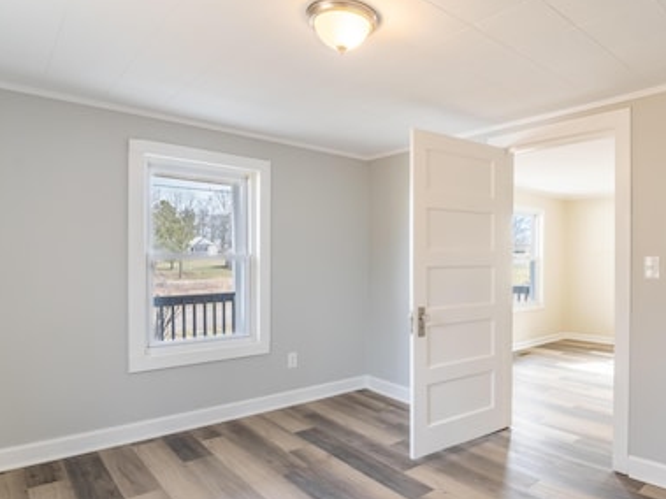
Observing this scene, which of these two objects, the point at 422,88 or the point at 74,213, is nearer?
the point at 422,88

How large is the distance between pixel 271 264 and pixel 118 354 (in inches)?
51.8

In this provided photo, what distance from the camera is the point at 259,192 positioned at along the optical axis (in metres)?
4.16

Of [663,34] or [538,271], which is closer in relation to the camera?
[663,34]

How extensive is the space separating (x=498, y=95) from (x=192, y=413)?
10.7ft

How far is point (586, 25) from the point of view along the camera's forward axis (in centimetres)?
190

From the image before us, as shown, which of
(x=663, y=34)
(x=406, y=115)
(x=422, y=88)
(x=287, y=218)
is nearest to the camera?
(x=663, y=34)

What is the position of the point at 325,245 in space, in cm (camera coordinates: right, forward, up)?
(-2, 451, 3)

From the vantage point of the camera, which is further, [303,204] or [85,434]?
[303,204]

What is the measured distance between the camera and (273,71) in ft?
8.88

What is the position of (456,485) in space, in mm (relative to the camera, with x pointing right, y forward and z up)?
(734, 2549, -1396)

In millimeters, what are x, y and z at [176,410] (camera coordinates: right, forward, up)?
(-1147, 3748, -1243)

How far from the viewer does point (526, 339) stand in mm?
6468

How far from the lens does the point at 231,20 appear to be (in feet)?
7.16

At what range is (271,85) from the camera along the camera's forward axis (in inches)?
115

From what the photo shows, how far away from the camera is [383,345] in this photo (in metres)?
4.51

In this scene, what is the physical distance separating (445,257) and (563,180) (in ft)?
11.7

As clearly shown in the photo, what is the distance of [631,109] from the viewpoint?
2570 mm

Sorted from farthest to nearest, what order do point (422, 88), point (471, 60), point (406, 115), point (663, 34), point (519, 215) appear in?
1. point (519, 215)
2. point (406, 115)
3. point (422, 88)
4. point (471, 60)
5. point (663, 34)

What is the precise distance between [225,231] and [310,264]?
0.80 metres

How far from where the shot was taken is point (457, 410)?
3103mm

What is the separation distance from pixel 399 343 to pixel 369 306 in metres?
0.56

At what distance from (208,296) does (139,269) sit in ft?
2.00
